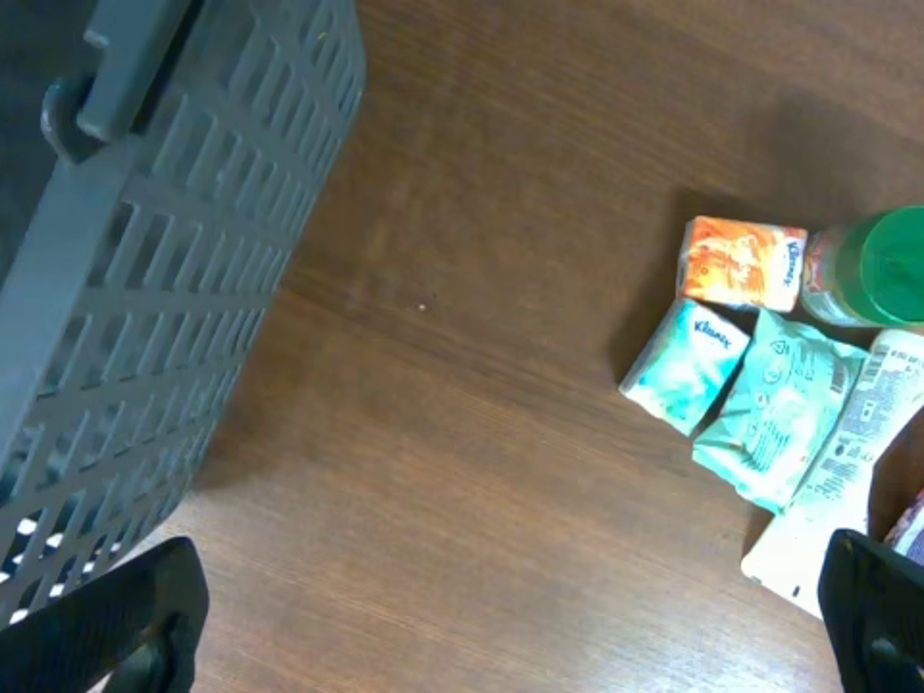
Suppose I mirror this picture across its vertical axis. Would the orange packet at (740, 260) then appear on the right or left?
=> left
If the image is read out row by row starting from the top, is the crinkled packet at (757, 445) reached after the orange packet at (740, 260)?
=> yes
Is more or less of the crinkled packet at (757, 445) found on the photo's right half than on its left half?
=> more
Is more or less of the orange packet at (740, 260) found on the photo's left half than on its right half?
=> less
